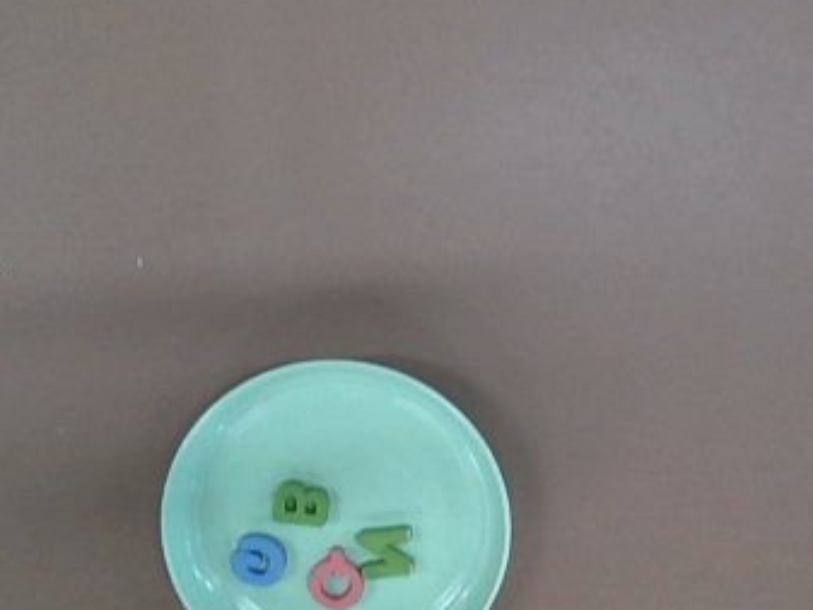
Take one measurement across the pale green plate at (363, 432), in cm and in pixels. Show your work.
True span ≈ 19.8 cm
Opposite edges: (162, 525), (510, 525)
Span in pixels = 510 − 162 = 348 px
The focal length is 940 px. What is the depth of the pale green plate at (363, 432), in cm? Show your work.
Depth = focal length × true span ÷ span in pixels = 940 × 19.8 ÷ 348 = 53.5 cm
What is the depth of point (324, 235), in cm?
52.6
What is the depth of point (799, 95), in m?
0.518
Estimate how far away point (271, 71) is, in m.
0.509
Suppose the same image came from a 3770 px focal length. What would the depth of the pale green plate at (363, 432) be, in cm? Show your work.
Depth = focal length × true span ÷ span in pixels = 3770 × 19.8 ÷ 348 = 214.5 cm
